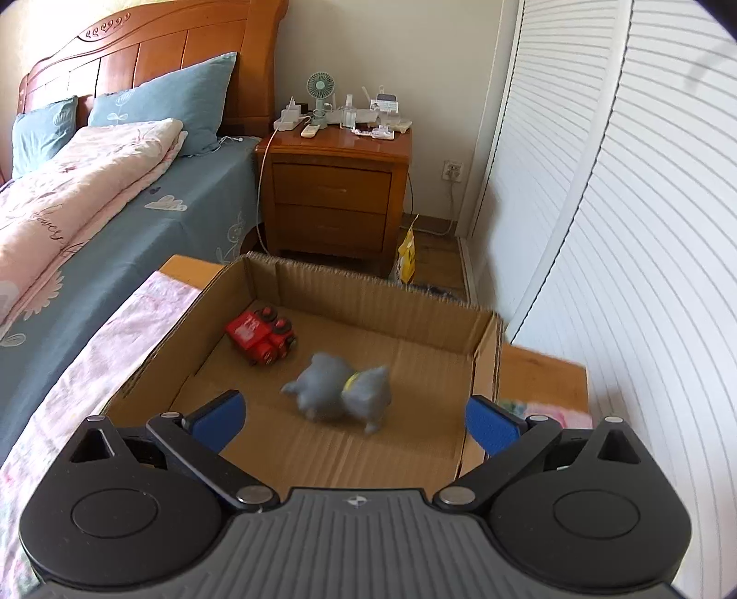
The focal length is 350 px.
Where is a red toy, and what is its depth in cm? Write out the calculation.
Location: (265, 335)
Edges: (244, 349), (285, 318)
Span in pixels = √((285 − 244)² + (349 − 318)²) = 51 px
Actual span ≈ 4.6 cm
Depth = focal length × actual span ÷ span in pixels = 350 × 4.6 ÷ 51 = 31.6 cm
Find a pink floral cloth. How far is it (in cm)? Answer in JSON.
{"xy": [119, 348], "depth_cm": 31.7}
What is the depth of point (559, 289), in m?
0.569
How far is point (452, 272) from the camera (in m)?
1.341
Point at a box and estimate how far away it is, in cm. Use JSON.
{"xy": [438, 346], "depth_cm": 32.6}
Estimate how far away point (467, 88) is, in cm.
103.8
